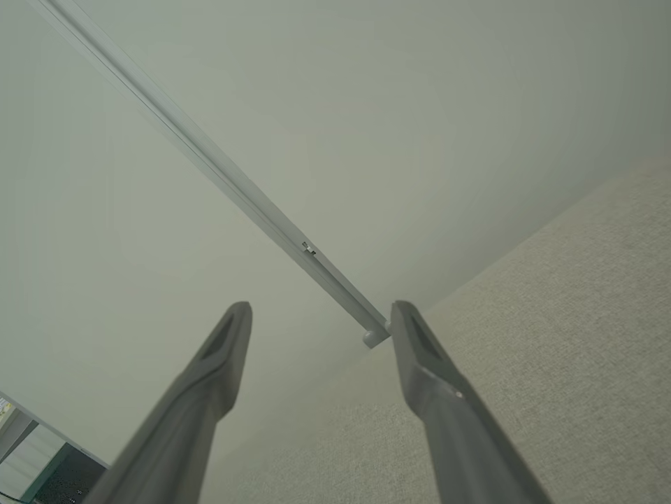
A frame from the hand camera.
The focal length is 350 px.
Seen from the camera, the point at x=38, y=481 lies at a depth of 161.7 centimeters.
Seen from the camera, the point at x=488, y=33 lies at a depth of 58.6 centimeters.
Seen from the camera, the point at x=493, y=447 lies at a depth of 6.3 centimeters.
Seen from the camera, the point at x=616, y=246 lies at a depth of 31.6 centimeters.
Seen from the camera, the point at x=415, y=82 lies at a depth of 61.7 centimeters.
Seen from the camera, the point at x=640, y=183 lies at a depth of 36.7 centimeters.
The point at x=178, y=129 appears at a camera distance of 67.4 centimeters.
